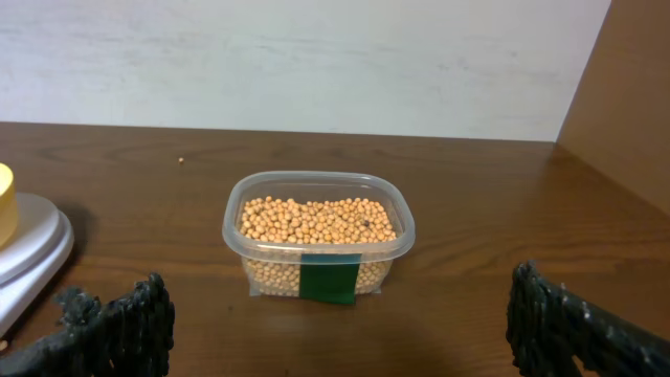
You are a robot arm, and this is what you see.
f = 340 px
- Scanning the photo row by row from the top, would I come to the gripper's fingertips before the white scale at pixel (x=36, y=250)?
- no
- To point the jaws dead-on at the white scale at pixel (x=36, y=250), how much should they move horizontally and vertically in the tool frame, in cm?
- 24.1 cm left and 9.0 cm down
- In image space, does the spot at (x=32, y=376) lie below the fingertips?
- yes
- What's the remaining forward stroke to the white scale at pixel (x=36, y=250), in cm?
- 15.4 cm
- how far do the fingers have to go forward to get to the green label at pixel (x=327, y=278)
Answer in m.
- 0.143 m
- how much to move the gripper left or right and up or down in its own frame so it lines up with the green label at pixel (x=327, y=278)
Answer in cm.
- 0.4 cm left and 10.6 cm down
